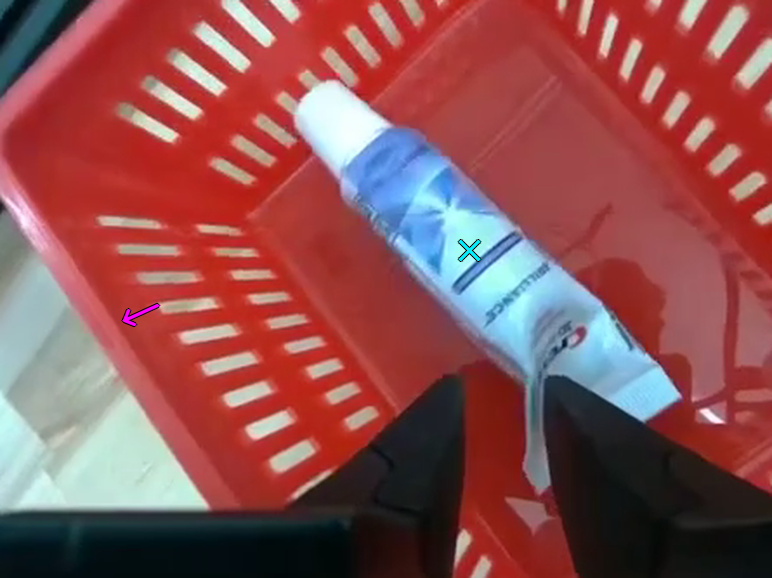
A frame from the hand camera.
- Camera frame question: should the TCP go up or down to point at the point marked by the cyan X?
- up
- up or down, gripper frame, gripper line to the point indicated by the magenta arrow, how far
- 0.023 m up
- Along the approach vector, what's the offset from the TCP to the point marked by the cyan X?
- 0.008 m
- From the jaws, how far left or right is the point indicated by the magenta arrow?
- 0.063 m left
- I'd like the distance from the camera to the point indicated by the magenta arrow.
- 0.089 m
